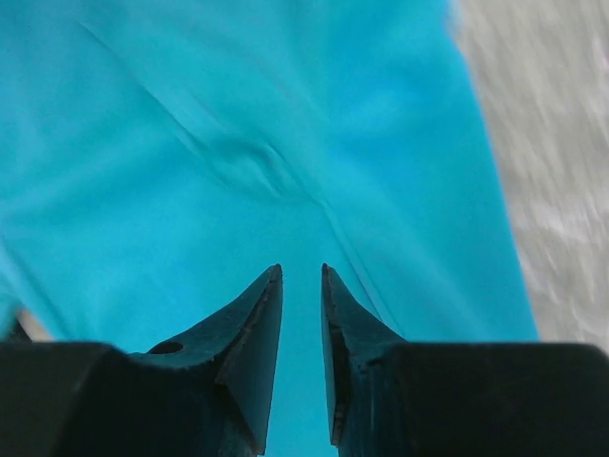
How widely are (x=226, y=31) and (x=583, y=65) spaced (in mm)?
213

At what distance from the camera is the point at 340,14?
0.218 m

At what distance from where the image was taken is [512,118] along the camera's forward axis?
0.242 meters

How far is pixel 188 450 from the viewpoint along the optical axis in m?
0.062

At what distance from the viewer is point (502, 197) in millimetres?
256

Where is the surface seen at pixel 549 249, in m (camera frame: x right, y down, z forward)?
(0.171, 0.015, 0.271)

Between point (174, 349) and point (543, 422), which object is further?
point (174, 349)

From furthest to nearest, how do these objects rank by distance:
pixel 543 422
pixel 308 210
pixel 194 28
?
pixel 308 210
pixel 194 28
pixel 543 422

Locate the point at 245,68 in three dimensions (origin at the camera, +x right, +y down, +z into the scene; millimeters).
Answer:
(-34, -92, 226)

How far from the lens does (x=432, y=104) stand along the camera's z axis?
0.236 m

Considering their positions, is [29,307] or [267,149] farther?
[29,307]

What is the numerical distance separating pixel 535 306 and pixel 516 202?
0.084 metres

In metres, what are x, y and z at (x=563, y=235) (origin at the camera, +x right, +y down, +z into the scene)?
(0.179, 0.005, 0.268)

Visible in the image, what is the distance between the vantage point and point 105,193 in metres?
0.249

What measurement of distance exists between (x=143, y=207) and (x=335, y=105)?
0.135 m

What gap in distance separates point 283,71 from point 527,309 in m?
0.236

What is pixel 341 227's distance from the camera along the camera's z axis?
257 millimetres

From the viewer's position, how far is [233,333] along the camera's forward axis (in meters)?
0.086

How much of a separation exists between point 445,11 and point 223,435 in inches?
9.42

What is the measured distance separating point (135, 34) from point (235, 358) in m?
0.210

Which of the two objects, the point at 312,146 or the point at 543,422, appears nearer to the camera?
the point at 543,422

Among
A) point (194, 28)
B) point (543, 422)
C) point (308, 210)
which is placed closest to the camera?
point (543, 422)

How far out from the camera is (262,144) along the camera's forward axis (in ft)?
0.792
